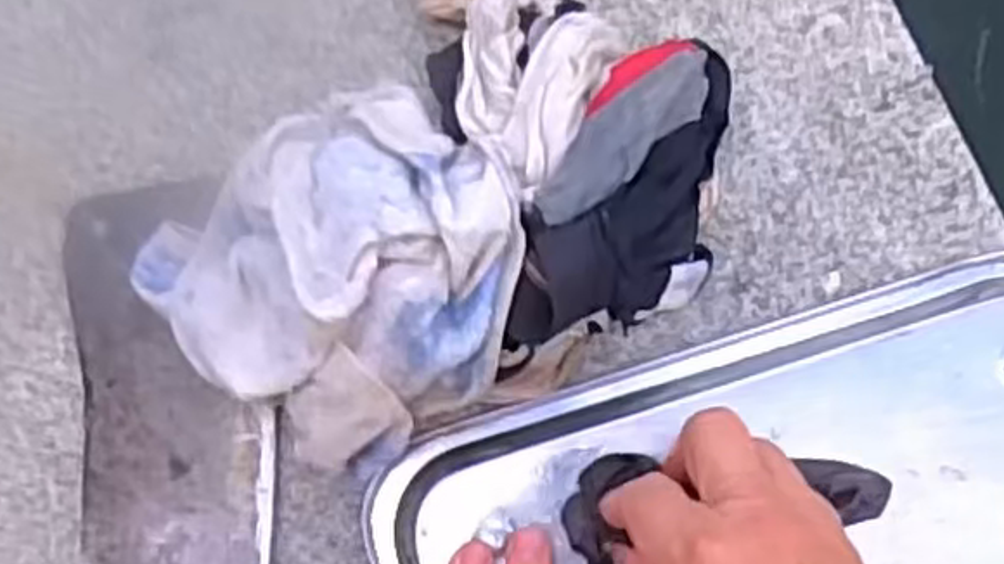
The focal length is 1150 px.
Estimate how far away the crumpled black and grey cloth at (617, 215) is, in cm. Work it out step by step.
Edge pixels: (677, 39), (623, 327)
Real size ≈ 11.4 cm
Size in pixels = sqrt((677 - 623)^2 + (327 - 39)^2) = 293 px
Distance = focal length * real size / size in pixels = 1150 * 11.4 / 293 = 44.7 cm
